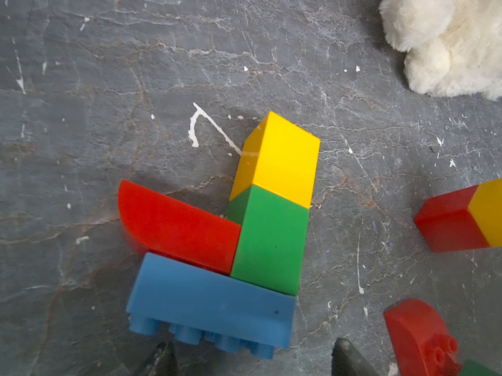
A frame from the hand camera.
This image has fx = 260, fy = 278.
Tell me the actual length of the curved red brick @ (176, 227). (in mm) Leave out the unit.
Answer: 44
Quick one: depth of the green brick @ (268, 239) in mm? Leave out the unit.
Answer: 112
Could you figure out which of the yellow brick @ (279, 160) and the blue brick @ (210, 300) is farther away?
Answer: yellow brick
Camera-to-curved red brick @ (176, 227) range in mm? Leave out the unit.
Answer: 96
